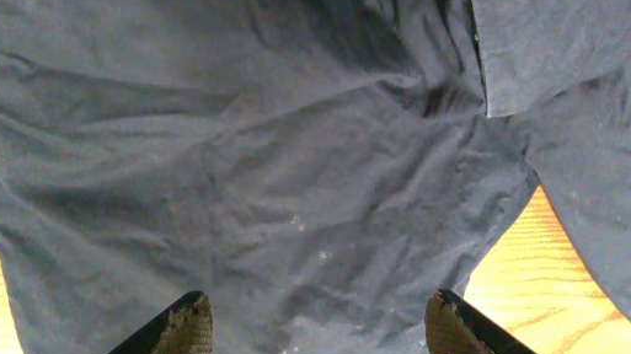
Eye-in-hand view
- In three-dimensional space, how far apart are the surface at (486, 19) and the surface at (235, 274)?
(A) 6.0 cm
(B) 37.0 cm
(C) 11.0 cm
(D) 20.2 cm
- (D)
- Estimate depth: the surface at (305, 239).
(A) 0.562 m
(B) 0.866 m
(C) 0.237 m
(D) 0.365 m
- (C)
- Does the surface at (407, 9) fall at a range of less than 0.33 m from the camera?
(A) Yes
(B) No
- (A)
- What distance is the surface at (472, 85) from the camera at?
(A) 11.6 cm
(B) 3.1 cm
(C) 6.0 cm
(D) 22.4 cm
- (D)
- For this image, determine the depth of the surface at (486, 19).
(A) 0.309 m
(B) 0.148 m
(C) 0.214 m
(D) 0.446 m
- (C)
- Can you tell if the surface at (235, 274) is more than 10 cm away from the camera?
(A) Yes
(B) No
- (A)
